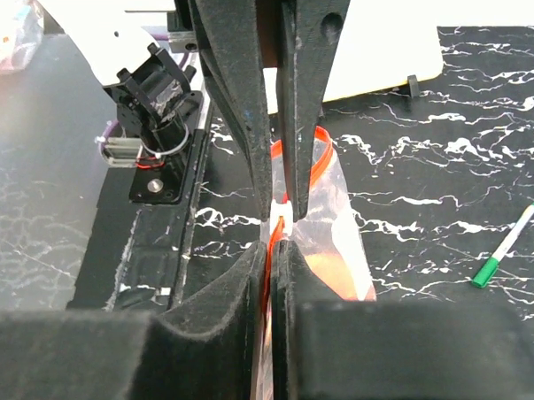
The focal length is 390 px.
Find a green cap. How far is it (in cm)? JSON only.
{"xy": [484, 274], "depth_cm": 43.0}
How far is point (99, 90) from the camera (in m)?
0.612
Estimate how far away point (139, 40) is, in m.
0.407
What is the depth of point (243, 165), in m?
0.528
